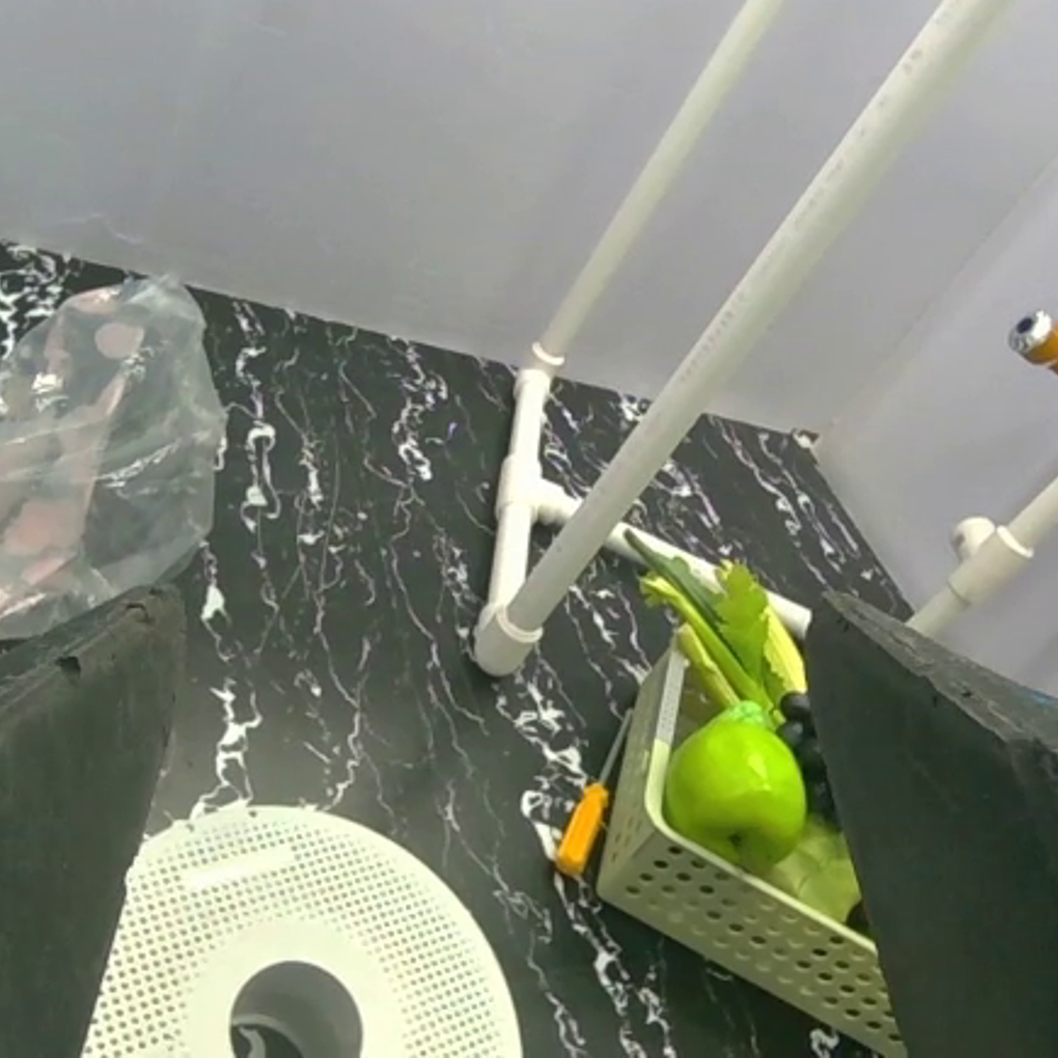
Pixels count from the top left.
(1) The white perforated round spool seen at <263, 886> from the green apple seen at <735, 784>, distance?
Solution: The direct distance between the white perforated round spool seen at <263, 886> and the green apple seen at <735, 784> works out to 247 millimeters.
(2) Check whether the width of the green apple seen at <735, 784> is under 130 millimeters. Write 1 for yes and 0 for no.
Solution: 1
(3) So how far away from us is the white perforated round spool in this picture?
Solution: The white perforated round spool sits 451 millimeters from the camera.
